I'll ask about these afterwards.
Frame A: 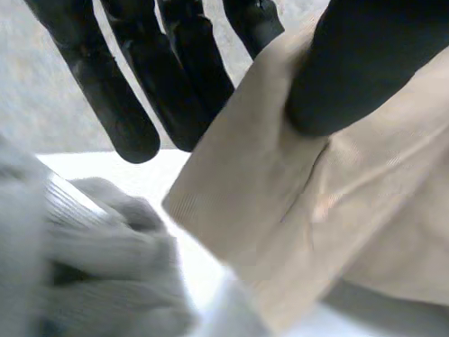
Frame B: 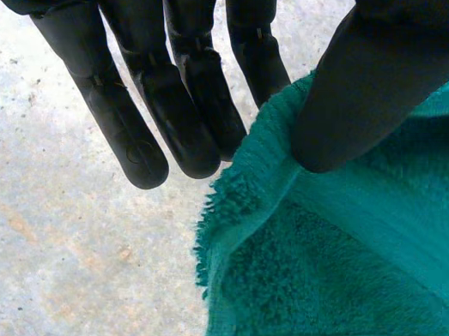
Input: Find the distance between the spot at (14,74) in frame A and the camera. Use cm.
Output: 58.9cm.
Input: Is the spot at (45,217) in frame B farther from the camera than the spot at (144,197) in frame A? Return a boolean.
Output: True
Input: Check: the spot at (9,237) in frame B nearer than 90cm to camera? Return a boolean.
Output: True
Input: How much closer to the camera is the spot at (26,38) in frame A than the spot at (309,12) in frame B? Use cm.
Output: 27.5cm.
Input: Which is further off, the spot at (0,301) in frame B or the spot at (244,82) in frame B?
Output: The spot at (244,82) in frame B.
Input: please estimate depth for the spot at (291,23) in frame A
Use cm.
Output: 69.5cm.
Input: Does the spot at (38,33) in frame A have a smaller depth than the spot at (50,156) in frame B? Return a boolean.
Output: True
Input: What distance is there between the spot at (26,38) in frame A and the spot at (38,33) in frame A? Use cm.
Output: 2.2cm.
